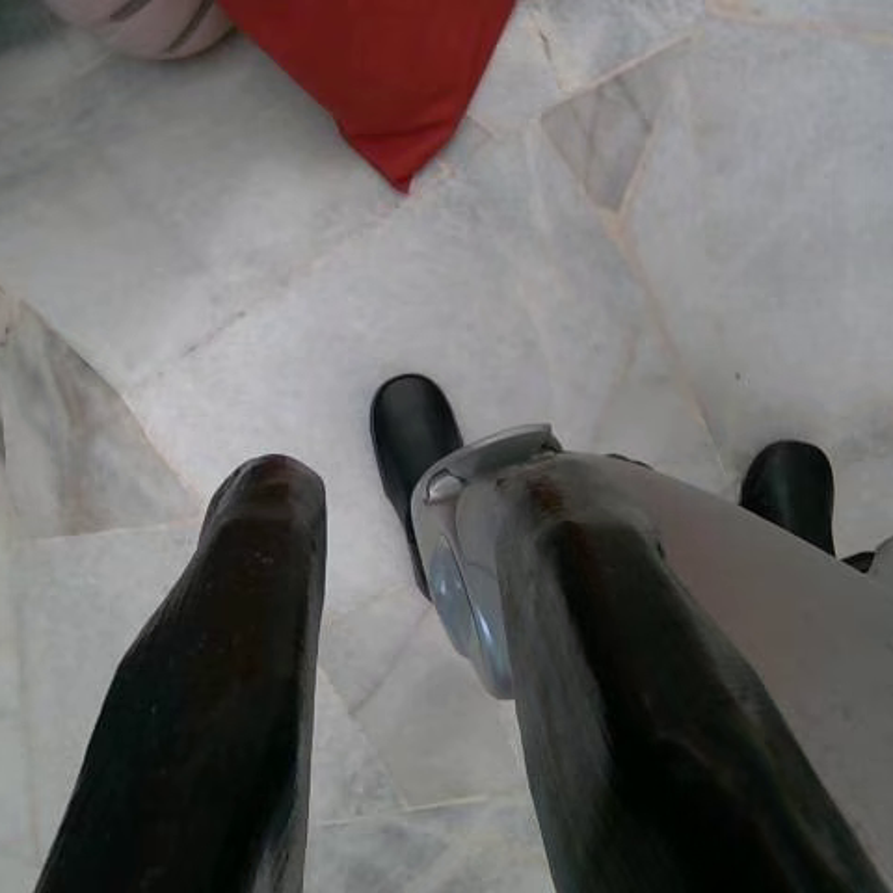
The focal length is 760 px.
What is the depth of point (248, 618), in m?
0.06
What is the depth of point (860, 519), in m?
0.64
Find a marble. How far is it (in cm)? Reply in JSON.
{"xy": [84, 473], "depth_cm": 65.0}
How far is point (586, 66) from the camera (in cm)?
60.8
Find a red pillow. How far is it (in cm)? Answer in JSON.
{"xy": [395, 66], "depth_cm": 52.3}
